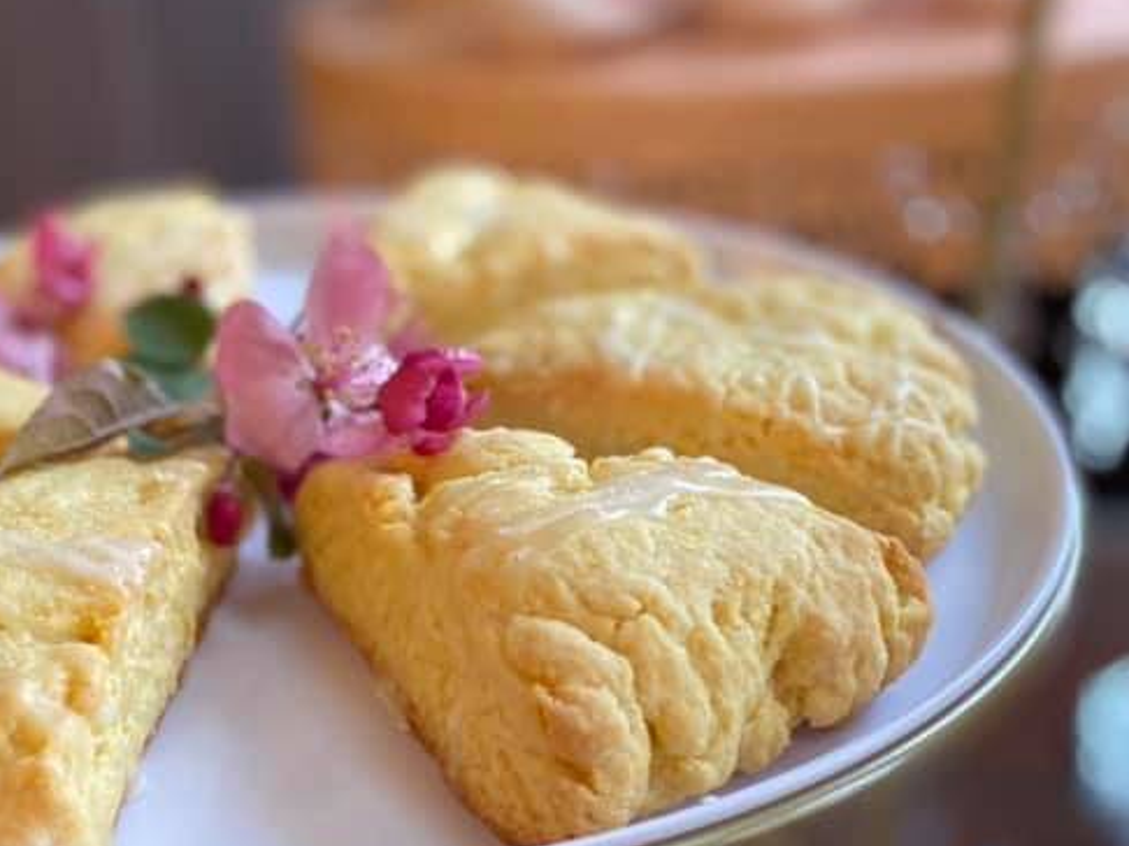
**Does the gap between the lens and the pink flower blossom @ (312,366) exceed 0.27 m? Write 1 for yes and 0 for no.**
1

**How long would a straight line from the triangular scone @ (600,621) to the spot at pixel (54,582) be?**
~0.079 m

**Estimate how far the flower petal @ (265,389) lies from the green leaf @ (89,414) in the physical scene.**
They're about 0.028 m apart.

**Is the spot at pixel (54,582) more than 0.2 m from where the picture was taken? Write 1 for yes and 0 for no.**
1

